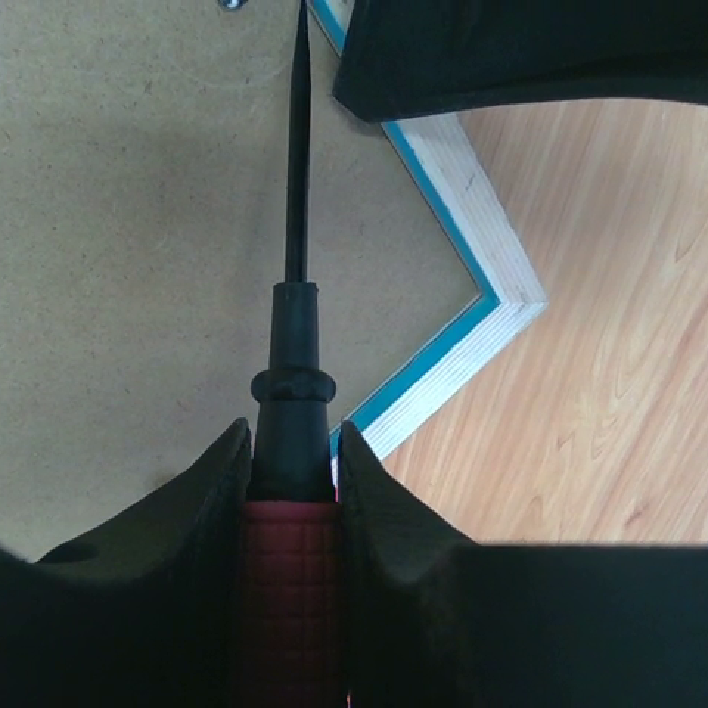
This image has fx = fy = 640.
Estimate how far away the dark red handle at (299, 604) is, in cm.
10.6
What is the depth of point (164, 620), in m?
0.069
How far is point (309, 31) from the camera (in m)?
0.146
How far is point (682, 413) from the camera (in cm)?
30.1
